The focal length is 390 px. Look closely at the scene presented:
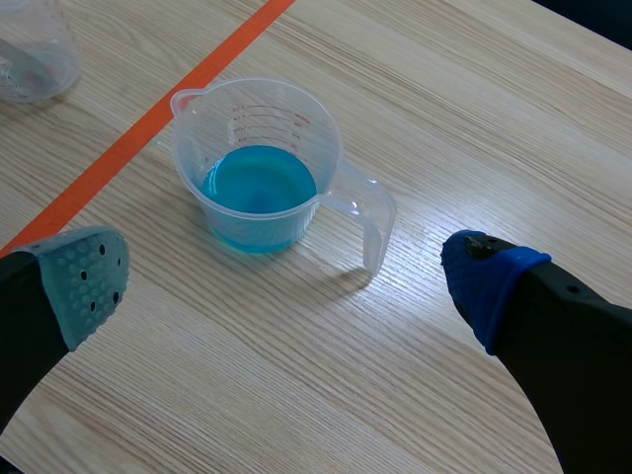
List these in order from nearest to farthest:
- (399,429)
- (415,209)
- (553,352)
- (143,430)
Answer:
(553,352) → (143,430) → (399,429) → (415,209)

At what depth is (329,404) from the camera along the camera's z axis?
25.2 centimetres

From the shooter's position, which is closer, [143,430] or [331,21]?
[143,430]

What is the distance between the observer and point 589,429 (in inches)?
2.71

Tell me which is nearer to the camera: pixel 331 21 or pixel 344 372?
pixel 344 372

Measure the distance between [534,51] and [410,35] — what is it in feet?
0.466

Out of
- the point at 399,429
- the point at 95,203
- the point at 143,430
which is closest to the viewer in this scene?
the point at 143,430

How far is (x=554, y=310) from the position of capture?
2.93 inches

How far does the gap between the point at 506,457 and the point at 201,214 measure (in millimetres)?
271

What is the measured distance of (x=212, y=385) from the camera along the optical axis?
24.6cm

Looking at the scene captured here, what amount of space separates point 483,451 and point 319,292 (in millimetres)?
153

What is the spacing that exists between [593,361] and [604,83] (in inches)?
18.52

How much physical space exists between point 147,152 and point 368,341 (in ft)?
0.721

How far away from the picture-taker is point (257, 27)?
365 millimetres

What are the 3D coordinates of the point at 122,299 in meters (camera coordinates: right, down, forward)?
(-0.133, 0.043, 0.256)

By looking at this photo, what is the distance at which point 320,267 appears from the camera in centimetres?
28.6

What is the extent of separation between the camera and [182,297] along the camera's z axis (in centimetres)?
26.3

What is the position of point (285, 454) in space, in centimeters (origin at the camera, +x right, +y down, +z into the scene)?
(-2.2, 13.6, 23.8)

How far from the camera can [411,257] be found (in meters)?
0.301

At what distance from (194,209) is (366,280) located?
0.456ft

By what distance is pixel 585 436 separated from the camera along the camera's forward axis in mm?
70

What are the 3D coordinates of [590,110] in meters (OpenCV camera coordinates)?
(0.277, -0.129, 0.394)

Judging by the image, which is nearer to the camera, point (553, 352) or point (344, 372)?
point (553, 352)
